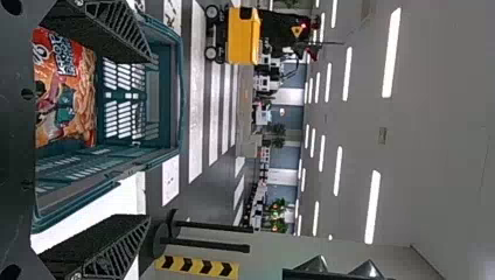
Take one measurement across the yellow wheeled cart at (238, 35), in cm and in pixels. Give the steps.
Actual span ≈ 61.7 cm
Edges: (215, 34), (259, 36)
Apparent span = √((259 - 215)² + (36 - 34)²) = 44 px
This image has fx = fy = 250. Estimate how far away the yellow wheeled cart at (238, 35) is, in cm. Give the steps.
Depth = focal length × actual span / apparent span = 250 × 61.7 / 44 = 350.6 cm
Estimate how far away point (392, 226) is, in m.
3.33
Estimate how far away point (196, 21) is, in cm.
309.9
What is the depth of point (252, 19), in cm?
332.5
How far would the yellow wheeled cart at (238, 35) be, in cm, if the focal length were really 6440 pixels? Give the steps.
Depth = focal length × actual span / apparent span = 6440 × 61.7 / 44 = 9030.6 cm
